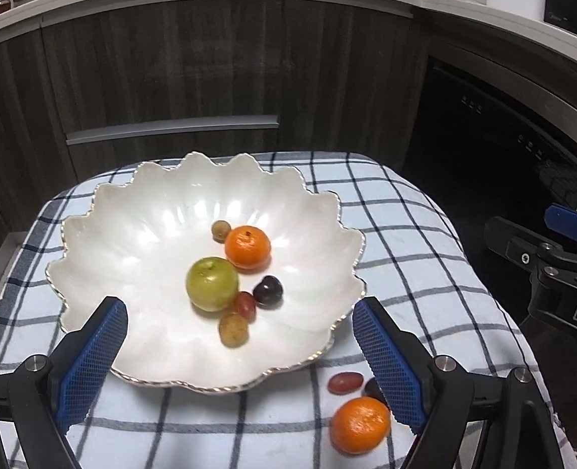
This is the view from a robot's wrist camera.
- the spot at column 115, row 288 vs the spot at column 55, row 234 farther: spot at column 55, row 234
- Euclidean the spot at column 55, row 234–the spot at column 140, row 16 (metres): 0.522
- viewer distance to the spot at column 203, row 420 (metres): 0.200
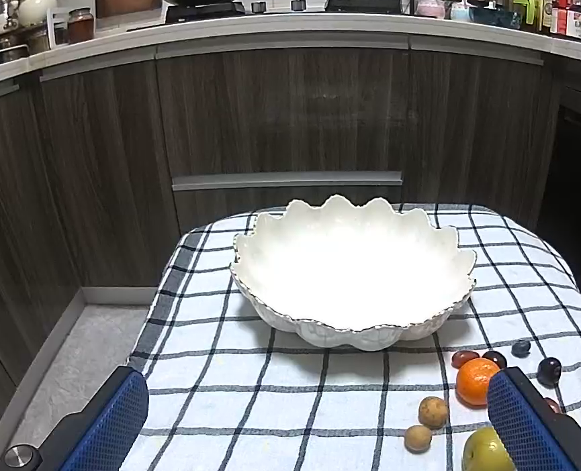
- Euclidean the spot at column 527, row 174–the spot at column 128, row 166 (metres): 1.048
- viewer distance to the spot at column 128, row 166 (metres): 0.999
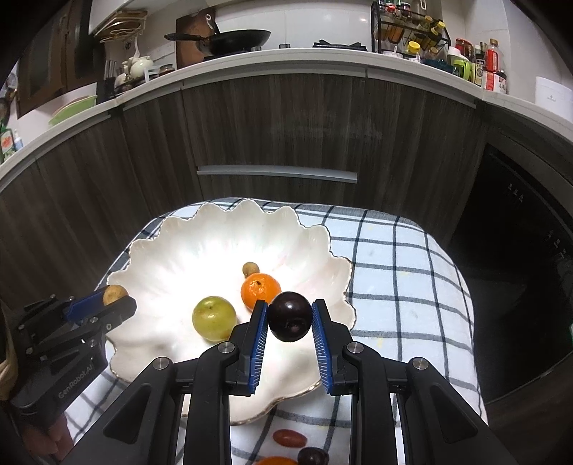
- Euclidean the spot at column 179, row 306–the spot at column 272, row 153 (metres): 0.561
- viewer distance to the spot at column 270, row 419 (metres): 0.161
